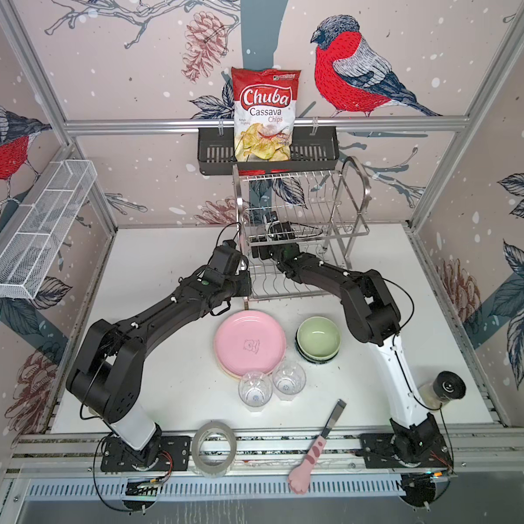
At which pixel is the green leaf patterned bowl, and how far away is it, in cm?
(316, 350), 87.6 cm
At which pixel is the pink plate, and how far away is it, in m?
(248, 341), 0.908 m
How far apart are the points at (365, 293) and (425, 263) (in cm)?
63.6
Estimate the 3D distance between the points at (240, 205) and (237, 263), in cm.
13.9
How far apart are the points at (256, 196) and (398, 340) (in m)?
0.724
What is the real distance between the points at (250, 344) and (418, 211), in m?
0.827
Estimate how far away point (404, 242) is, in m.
1.204
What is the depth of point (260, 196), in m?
1.200
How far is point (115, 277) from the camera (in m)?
1.085
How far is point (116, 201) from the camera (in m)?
1.193
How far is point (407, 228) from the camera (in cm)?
125.7
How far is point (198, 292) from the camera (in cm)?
62.4
